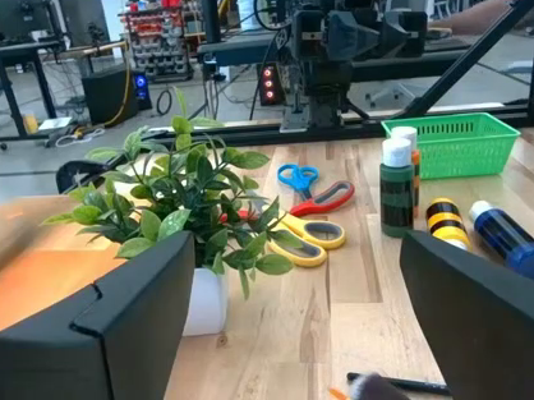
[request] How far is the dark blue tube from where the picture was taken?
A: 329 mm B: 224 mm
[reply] A
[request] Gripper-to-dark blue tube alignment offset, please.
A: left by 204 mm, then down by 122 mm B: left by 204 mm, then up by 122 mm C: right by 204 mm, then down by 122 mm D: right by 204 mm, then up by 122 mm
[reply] C
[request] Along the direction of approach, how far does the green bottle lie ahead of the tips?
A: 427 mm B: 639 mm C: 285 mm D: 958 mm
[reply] C
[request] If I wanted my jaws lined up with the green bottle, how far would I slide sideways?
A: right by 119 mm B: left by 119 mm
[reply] A
